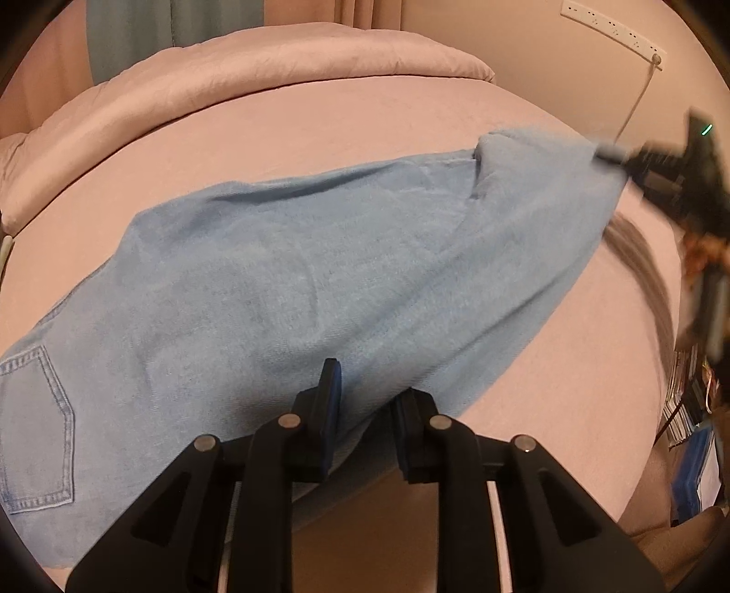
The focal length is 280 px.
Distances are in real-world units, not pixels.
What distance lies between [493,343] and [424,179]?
0.437 ft

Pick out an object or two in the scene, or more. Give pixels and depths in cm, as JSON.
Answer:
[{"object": "light blue jeans", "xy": [297, 283], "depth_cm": 13.3}, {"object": "pink bed", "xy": [319, 127], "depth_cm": 27.6}]

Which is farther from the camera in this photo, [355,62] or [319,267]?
[355,62]

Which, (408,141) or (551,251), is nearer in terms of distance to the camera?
(551,251)

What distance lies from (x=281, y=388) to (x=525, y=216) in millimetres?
187

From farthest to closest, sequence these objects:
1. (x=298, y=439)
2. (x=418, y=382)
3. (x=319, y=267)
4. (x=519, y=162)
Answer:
(x=519, y=162) > (x=319, y=267) > (x=418, y=382) > (x=298, y=439)

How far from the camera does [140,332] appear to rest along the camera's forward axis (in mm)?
110

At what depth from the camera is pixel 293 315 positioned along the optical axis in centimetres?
12.4

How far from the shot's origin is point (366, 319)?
12.5 centimetres

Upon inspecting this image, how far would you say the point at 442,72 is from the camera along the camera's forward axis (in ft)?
1.39

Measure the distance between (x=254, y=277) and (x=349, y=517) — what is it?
0.12m

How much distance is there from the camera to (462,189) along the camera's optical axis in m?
0.20

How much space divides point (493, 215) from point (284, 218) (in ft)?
0.45

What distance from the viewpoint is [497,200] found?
6.88 inches

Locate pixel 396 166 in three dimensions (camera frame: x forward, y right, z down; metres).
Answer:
(0.197, 0.026, -0.102)

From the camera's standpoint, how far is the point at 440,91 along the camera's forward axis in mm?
365

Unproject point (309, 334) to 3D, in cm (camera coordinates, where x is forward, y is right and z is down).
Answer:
(11.9, -2.4, 1.6)

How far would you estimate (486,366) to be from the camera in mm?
121
